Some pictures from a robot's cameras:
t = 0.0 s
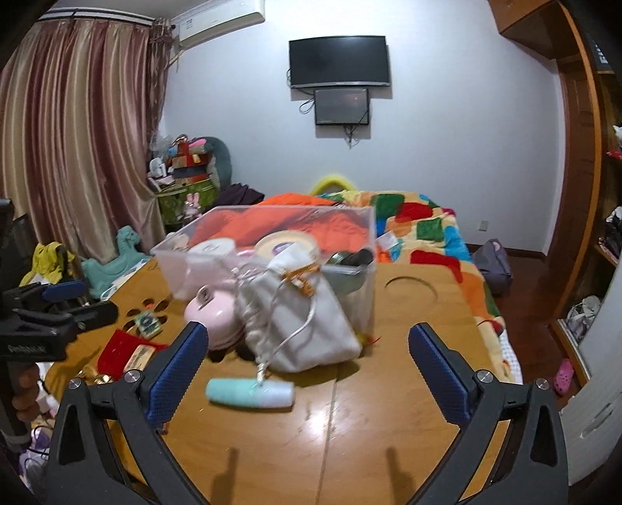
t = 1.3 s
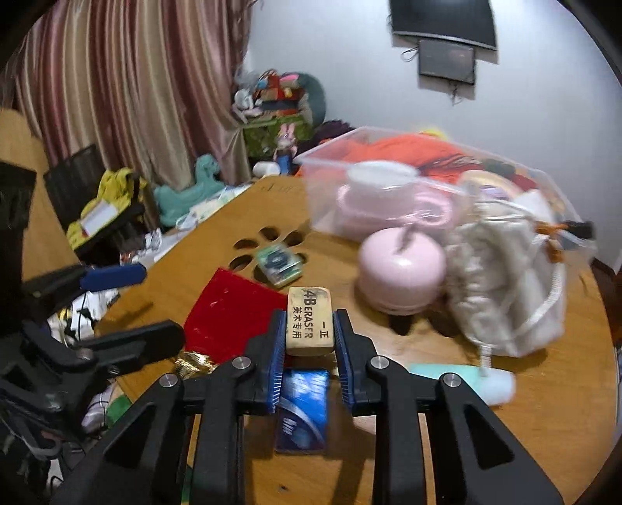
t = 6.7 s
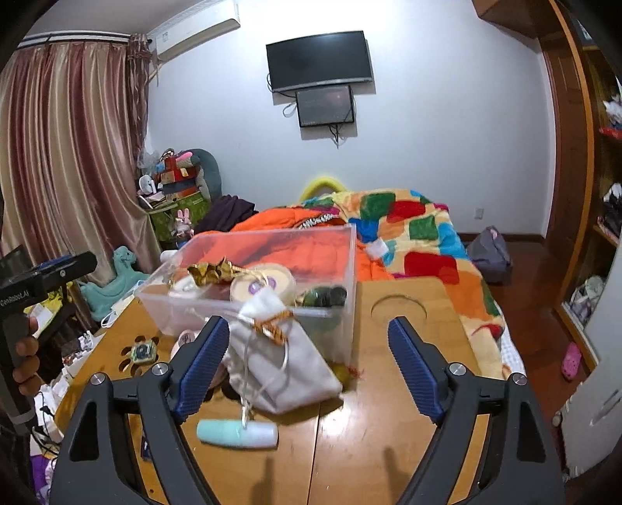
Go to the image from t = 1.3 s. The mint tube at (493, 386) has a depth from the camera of 8.7 centimetres.
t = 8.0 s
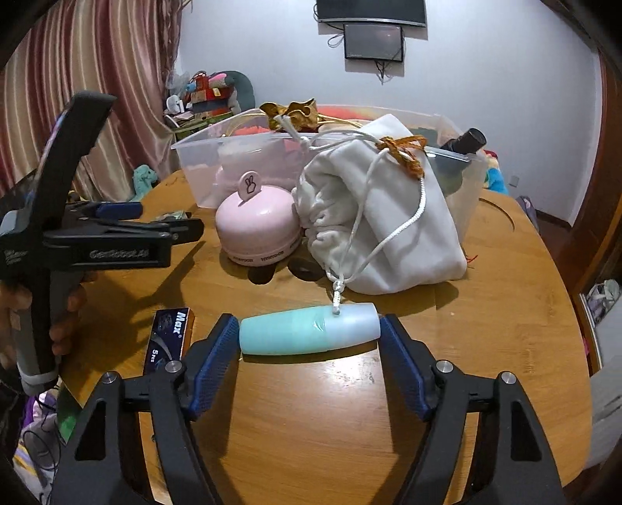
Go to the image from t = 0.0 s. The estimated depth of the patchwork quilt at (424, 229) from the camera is 71.6 centimetres.
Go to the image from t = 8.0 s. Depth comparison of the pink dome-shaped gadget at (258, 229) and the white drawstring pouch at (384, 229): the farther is the pink dome-shaped gadget.
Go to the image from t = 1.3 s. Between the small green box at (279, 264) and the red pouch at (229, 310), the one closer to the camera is the red pouch.
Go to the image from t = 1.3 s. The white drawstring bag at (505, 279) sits 10.3 centimetres from the camera.
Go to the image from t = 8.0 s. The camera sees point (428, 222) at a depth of 11.2 centimetres.
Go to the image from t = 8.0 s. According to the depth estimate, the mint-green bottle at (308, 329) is 11.0 centimetres from the camera.
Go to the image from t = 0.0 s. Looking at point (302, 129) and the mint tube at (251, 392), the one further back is point (302, 129).
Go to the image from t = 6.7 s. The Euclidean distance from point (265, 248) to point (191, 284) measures 12.1 centimetres.
